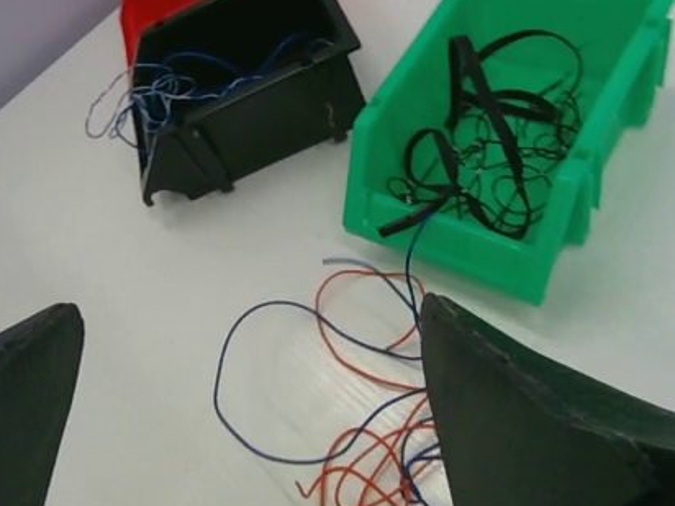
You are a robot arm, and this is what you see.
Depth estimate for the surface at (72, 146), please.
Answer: Roughly 54.7 cm
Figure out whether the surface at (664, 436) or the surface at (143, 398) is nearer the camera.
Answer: The surface at (664, 436)
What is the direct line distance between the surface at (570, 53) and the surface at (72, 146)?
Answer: Roughly 40.2 cm
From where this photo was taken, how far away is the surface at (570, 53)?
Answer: Roughly 39.7 cm
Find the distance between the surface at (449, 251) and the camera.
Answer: Roughly 35.0 cm
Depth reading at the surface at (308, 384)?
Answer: Roughly 37.0 cm
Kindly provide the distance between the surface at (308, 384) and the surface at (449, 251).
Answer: Roughly 10.8 cm
